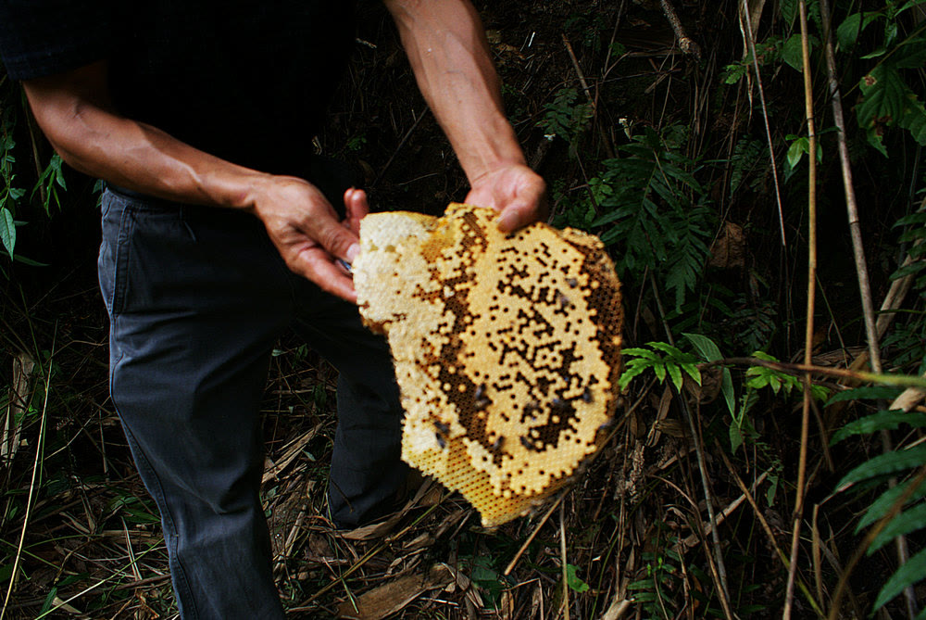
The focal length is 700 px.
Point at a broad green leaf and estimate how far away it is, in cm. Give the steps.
Position in the image: (715, 356)
Opposite edges: (697, 334), (735, 411)
Size in the image = sqrt((735 - 697)**2 + (411 - 334)**2) = 86 px
Real size ~ 9.0 cm
Distance = focal length * real size / size in the image = 700 * 9.0 / 86 = 73.3 cm
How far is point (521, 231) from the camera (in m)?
0.590
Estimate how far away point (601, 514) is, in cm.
85.6
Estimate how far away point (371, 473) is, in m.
0.980
